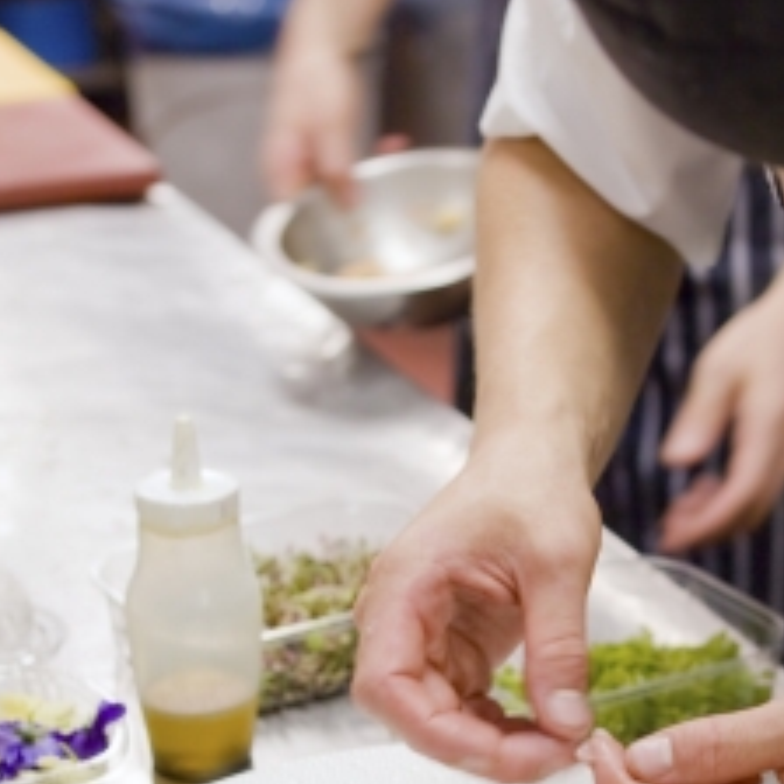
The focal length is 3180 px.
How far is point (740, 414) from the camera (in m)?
1.899
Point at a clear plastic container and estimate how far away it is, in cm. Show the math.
Position in the image: (309, 638)
Opposite edges: (120, 656), (411, 516)
Apparent size = √((411 - 120)² + (656 - 516)²) = 323 px
Physical size ≈ 14.9 cm
Depth = focal length · physical size / apparent size = 3180 · 14.9 / 323 = 146.7 cm
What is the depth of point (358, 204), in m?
2.048
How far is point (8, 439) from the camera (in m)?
1.750
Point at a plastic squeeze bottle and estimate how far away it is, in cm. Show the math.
Position in the image: (194, 617)
Opposite edges: (183, 418), (204, 778)
Apparent size = √((204 - 183)² + (778 - 418)²) = 361 px
Physical size ≈ 15.7 cm
Depth = focal length · physical size / apparent size = 3180 · 15.7 / 361 = 138.3 cm
